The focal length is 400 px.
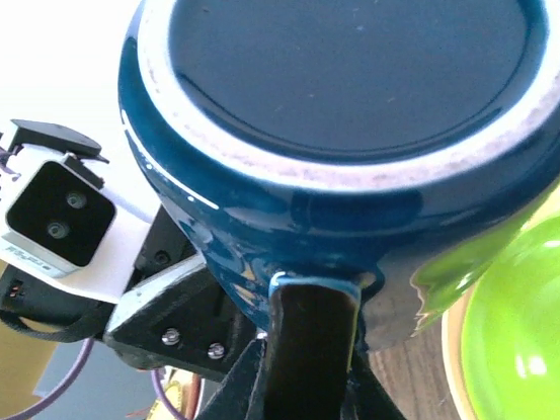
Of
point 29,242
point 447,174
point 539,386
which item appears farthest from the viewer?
point 539,386

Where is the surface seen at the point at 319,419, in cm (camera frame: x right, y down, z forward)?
(0.7, 3.9, 7.2)

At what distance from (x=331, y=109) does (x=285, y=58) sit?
0.053 feet

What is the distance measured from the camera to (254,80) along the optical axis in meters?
0.08

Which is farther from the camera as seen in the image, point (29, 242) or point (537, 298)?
point (537, 298)

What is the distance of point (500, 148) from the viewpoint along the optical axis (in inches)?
2.63

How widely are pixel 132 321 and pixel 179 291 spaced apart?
0.084 ft

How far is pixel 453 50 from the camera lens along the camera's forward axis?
0.08 metres

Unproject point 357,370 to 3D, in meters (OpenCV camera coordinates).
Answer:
(0.015, 0.031, 0.075)

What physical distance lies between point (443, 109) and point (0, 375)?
126.18 inches

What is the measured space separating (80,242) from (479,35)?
181 mm

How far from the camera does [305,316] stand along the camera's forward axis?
0.243ft

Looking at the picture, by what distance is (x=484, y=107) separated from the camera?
7.1 centimetres

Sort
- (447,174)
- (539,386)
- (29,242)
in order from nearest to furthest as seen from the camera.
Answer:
(447,174) → (29,242) → (539,386)

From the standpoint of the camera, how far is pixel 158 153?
0.242 ft

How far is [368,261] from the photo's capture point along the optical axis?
0.237 ft

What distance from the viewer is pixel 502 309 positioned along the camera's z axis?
24.4cm

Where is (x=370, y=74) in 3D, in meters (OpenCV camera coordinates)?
(0.018, -0.027, 0.079)

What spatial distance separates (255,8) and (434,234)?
0.06m

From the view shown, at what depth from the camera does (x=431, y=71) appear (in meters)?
0.08

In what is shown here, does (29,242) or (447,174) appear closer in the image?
(447,174)
